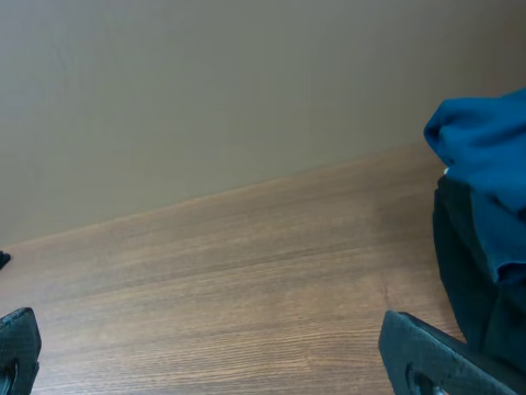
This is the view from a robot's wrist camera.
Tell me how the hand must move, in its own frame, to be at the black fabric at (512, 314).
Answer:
right 20.4 centimetres, down 10.5 centimetres, forward 11.9 centimetres
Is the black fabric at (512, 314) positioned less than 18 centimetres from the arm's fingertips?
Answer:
nope
